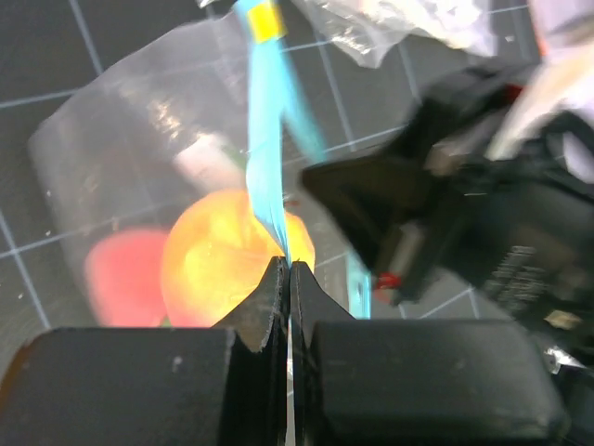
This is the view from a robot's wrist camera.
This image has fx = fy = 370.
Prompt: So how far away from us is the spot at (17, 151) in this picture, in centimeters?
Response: About 27.8 cm from the camera.

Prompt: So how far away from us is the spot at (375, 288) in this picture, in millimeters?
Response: The depth is 170 mm.

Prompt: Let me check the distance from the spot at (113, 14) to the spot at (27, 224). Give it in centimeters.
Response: They're about 18.7 cm apart.

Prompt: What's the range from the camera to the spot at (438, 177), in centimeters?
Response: It's 12.7 cm away.

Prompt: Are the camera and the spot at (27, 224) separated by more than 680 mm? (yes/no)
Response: no

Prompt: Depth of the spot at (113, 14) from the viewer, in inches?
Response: 12.0 in, roughly.

